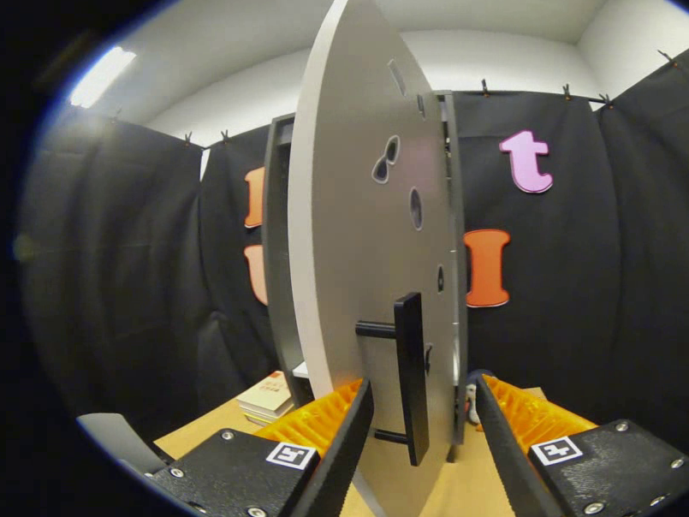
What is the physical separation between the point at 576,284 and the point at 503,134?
66.8 centimetres

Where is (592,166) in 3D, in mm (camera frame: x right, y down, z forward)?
(835, -397, 647)

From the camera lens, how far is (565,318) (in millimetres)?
709

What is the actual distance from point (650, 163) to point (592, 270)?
50.6cm

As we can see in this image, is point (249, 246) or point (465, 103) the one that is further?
point (249, 246)

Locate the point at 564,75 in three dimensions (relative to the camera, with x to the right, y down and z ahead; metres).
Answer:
(1.038, -1.168, 0.821)

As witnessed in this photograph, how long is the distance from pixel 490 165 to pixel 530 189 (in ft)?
0.554

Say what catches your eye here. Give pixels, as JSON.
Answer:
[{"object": "shoe cabinet door", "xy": [356, 228]}]

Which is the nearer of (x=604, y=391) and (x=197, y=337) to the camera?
(x=604, y=391)

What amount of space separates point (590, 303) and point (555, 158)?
611mm

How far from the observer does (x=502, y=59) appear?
0.943 metres

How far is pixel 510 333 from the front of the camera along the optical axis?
2.610 feet

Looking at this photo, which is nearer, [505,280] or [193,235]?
[505,280]

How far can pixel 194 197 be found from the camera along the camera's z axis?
4.168 feet

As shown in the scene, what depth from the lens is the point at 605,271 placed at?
63.8cm

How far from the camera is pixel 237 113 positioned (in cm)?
138.0

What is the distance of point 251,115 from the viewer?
1332 mm

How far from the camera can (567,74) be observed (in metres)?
0.814
